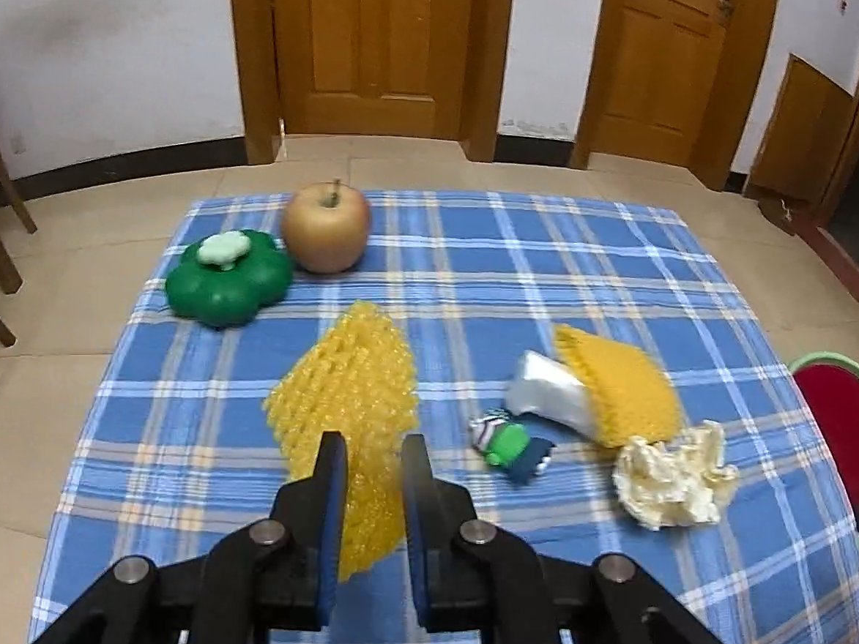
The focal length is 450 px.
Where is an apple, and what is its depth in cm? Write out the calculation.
Position in the image: (324, 218)
Opposite edges: (304, 269), (346, 186)
Apparent span = sqrt((346 - 304)**2 + (269 - 186)**2) = 93 px
True span ~ 6.9 cm
Distance = focal length * true span / apparent span = 450 * 6.9 / 93 = 33.4 cm
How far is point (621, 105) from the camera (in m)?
1.702
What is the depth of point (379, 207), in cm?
41.2
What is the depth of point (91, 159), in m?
1.552
